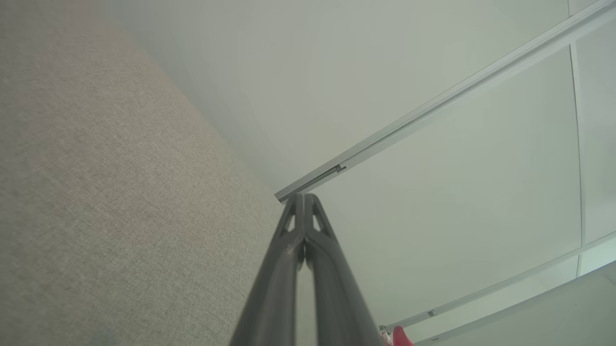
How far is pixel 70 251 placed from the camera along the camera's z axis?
142 millimetres

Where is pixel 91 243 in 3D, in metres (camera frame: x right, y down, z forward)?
(-0.149, 0.042, 0.154)

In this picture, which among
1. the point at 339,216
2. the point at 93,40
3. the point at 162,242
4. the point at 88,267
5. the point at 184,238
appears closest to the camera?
the point at 88,267

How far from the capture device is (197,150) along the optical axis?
0.324 meters

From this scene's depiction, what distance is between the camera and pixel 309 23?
1.971 ft

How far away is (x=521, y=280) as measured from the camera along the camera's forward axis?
1095mm

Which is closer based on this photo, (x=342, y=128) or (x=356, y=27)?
(x=356, y=27)

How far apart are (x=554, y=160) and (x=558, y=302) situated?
703mm

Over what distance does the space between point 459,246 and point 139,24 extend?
1347mm

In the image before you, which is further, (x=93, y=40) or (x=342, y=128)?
(x=342, y=128)

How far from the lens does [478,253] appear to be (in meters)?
1.029

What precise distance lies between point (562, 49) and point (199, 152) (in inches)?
40.84

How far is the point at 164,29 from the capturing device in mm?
579

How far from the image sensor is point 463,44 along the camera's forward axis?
64.2cm

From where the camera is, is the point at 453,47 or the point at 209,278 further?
the point at 453,47

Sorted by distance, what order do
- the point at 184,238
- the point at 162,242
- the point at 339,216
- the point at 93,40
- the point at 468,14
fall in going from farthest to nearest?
1. the point at 339,216
2. the point at 468,14
3. the point at 93,40
4. the point at 184,238
5. the point at 162,242

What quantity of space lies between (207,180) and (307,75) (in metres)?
0.484

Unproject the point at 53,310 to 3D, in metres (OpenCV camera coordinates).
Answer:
(-0.144, 0.072, 0.122)

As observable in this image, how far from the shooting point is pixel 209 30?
590 millimetres

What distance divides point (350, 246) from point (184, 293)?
85.3cm

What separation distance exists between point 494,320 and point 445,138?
0.916 m

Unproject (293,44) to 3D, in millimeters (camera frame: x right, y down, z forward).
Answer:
(-41, -371, 621)

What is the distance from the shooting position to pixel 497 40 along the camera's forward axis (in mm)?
638
